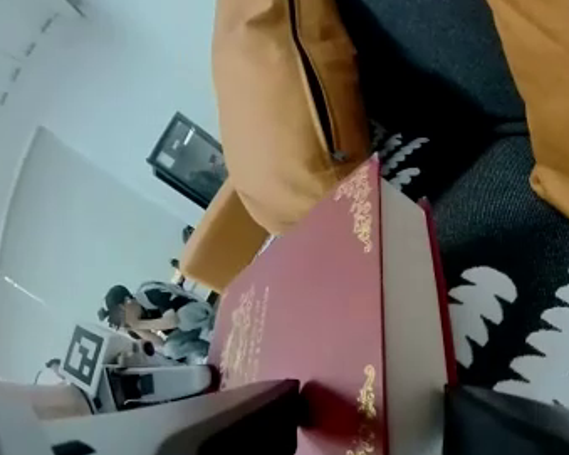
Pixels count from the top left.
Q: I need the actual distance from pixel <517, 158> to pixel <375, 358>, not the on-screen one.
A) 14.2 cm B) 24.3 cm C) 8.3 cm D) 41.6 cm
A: B
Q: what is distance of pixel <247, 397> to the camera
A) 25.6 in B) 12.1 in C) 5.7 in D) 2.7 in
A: D
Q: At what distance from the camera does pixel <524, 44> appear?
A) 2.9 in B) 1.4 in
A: A
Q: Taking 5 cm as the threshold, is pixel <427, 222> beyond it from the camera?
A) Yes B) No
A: A
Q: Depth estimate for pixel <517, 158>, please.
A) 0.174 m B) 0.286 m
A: A
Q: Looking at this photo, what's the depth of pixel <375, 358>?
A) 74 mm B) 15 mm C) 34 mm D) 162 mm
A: A
